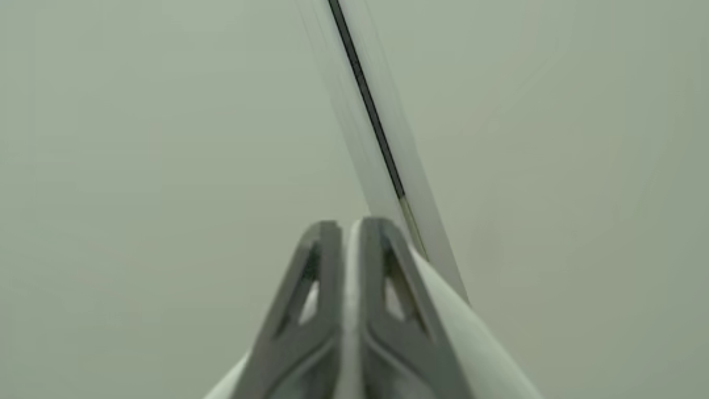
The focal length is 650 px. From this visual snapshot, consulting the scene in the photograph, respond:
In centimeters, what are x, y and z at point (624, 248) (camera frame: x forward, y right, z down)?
(75.4, 30.8, 5.5)

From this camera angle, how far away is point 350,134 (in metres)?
0.81

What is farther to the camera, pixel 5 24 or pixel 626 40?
pixel 5 24

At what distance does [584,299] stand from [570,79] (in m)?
0.26

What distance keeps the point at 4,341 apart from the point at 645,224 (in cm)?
89.7

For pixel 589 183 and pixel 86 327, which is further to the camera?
pixel 86 327

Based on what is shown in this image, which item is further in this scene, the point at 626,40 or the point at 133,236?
the point at 133,236

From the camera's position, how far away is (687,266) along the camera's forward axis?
73.7cm

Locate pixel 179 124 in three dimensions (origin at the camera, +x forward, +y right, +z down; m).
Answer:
(0.865, -0.236, -0.101)

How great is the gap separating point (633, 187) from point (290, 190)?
41.0 cm

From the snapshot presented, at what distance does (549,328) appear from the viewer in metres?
0.78

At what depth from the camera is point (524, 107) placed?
0.77m

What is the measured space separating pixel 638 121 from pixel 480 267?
24.5 cm

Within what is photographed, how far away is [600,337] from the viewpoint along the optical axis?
763 millimetres

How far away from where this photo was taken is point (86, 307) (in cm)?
91.5

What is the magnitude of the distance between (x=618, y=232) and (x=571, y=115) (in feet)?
0.47

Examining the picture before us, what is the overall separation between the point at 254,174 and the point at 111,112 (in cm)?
23.0

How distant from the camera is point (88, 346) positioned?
91.8cm

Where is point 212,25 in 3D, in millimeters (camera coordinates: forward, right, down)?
(846, -188, -230)

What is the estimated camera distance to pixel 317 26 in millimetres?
814

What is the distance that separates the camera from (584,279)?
0.77 metres
